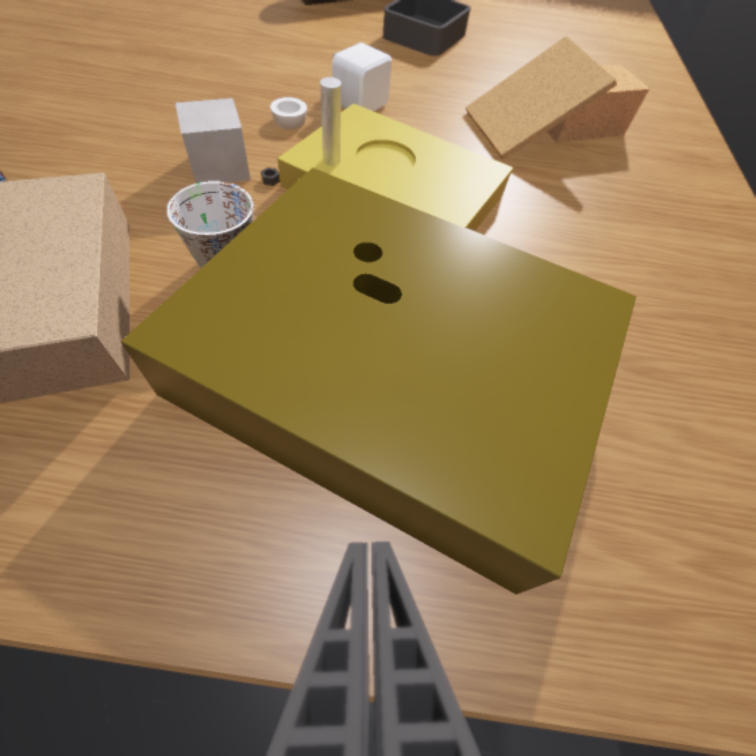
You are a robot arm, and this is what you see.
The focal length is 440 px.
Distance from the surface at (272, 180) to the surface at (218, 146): 4.2 cm
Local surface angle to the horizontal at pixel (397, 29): 90 deg
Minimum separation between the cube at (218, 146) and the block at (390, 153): 2.4 cm
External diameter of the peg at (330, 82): 1.3 cm
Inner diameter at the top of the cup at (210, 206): 4.5 cm
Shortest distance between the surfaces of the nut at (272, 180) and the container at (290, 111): 6.5 cm
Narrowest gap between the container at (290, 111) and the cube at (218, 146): 4.4 cm
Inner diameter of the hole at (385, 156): 4.6 cm
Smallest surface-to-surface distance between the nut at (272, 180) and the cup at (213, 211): 7.0 cm
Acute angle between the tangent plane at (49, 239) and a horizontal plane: 0 deg
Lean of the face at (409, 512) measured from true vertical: 0 deg
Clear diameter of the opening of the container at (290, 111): 2.1 cm
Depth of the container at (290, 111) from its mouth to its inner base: 1.0 cm
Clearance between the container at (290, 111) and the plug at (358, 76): 3.2 cm
